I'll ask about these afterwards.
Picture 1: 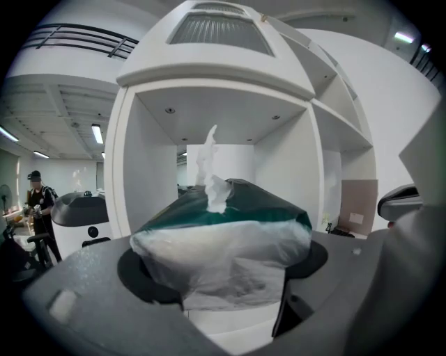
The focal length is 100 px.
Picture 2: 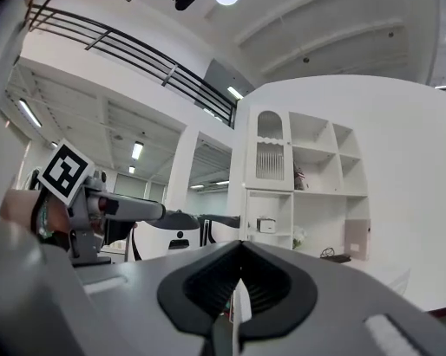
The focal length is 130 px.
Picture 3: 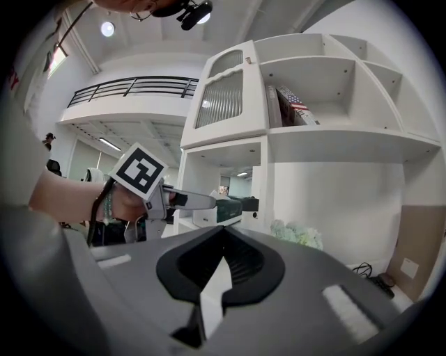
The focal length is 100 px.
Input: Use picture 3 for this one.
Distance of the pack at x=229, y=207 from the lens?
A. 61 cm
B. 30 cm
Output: B. 30 cm
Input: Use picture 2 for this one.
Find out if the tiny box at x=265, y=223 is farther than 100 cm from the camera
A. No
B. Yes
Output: A. No
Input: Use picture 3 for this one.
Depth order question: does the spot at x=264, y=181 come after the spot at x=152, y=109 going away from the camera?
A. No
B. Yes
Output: A. No
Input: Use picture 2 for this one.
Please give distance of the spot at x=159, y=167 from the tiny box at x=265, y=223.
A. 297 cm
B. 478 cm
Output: B. 478 cm
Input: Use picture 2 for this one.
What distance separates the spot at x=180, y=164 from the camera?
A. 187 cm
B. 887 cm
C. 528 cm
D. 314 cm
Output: A. 187 cm
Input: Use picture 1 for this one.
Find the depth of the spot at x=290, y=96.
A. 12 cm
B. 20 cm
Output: A. 12 cm
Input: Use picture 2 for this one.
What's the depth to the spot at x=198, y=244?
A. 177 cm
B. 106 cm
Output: B. 106 cm
